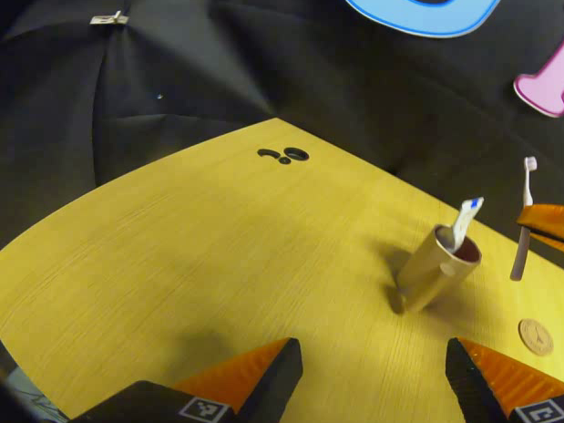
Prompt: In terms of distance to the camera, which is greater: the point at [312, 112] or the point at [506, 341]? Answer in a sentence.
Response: Out of the point at [312, 112] and the point at [506, 341], the one further from the camera is the point at [312, 112].

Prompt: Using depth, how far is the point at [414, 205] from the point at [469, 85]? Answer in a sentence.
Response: A string stretched from the point at [414, 205] to the point at [469, 85] would measure 296 mm.

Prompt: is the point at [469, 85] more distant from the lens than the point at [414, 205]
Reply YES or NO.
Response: NO.

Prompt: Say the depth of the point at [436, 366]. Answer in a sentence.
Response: The range from the camera to the point at [436, 366] is 251 mm.

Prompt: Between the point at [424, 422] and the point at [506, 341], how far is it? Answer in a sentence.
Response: Between the point at [506, 341] and the point at [424, 422], the distance is 214 mm.

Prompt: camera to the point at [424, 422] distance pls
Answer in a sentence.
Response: The point at [424, 422] lies at roughly 191 mm from the camera.

